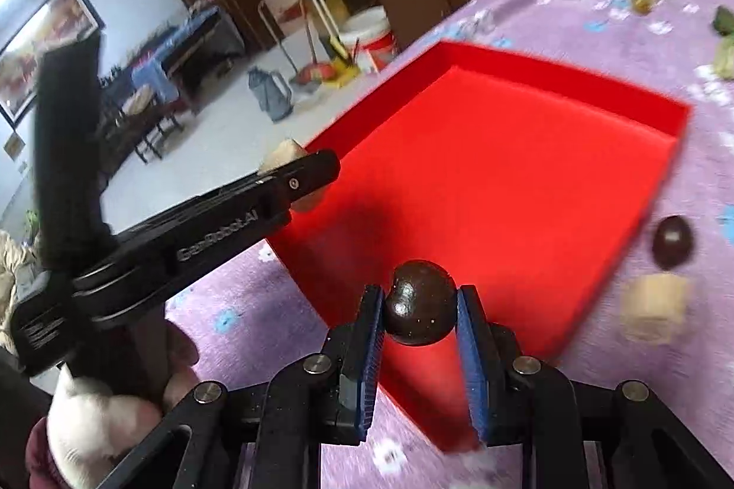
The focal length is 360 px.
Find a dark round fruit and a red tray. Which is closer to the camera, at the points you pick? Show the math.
Dark round fruit: at (419, 314), depth ≈ 11.0 cm
Red tray: at (517, 172), depth ≈ 22.9 cm
Depths: 11.0 < 22.9
Closer to the camera: dark round fruit
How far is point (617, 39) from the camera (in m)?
0.29
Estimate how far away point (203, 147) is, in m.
2.33
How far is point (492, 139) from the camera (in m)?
0.26
